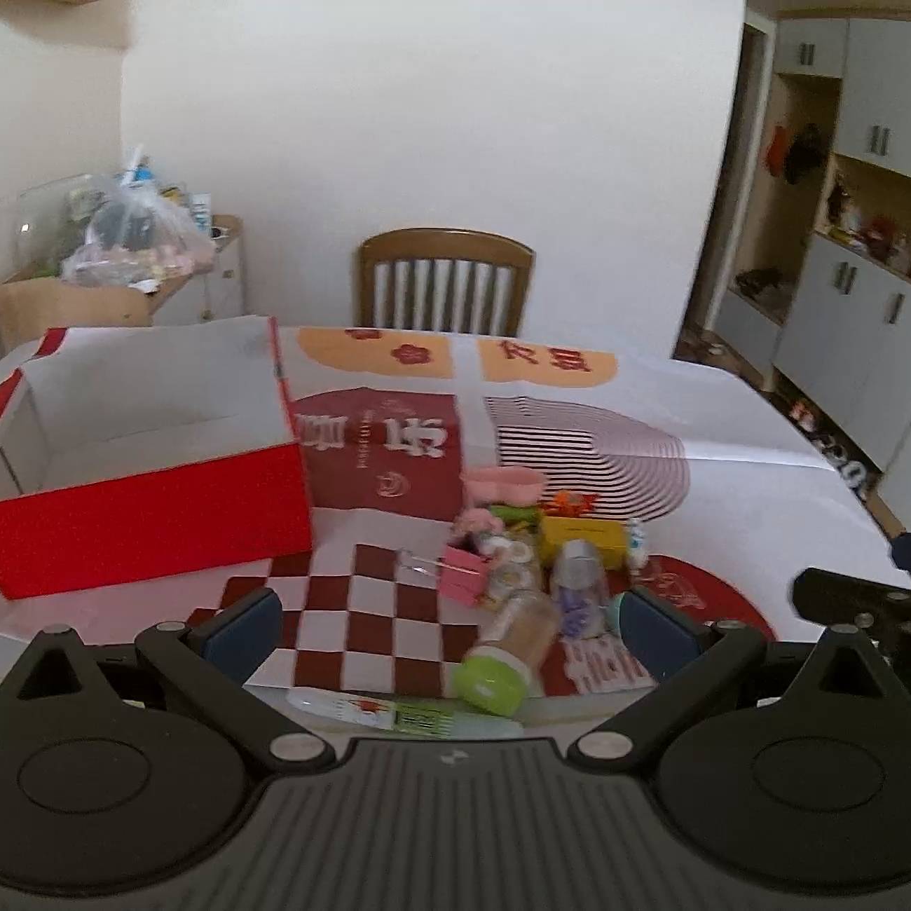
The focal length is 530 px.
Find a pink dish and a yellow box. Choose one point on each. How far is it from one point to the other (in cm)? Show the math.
Pink dish: at (514, 485), depth ≈ 44.0 cm
Yellow box: at (603, 532), depth ≈ 40.7 cm
Difference in the image plane ≈ 7.9 cm
Depth difference = 44.0 - 40.7 = 3.3 cm
Total distance = sqrt(difference in the image plane^2 + depth difference^2) = sqrt(7.9^2 + 3.3^2) = 8.6 cm
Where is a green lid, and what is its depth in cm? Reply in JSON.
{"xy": [490, 685], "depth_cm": 28.6}
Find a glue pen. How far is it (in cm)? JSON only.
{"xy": [354, 710], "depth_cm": 28.3}
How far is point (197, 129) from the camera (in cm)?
99.1
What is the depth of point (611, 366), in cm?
72.9
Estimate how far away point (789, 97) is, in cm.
200.8
